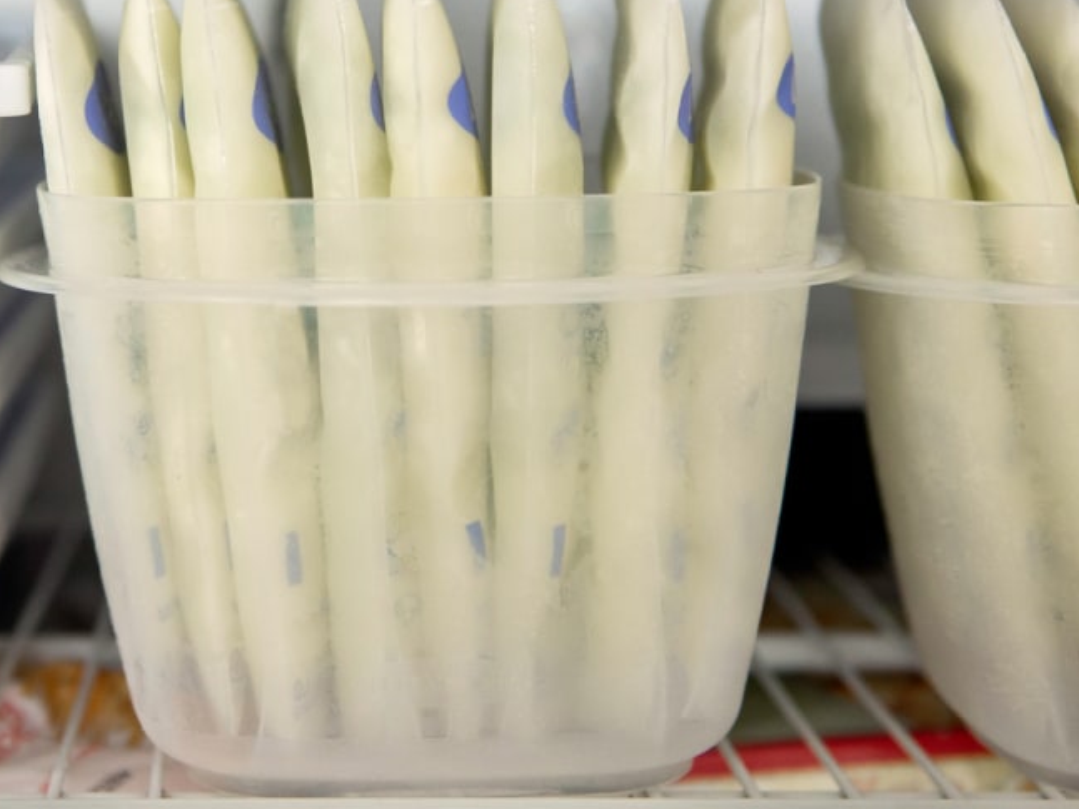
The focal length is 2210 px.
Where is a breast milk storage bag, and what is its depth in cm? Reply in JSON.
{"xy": [351, 329], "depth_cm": 38.6}
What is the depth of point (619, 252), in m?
0.387
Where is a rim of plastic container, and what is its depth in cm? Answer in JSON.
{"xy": [446, 292], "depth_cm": 38.2}
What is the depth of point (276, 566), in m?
0.393
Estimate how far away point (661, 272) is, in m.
0.388
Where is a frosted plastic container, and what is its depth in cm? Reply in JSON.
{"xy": [464, 286], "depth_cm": 38.2}
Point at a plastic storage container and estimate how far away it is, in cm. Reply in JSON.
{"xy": [434, 474], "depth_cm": 39.2}
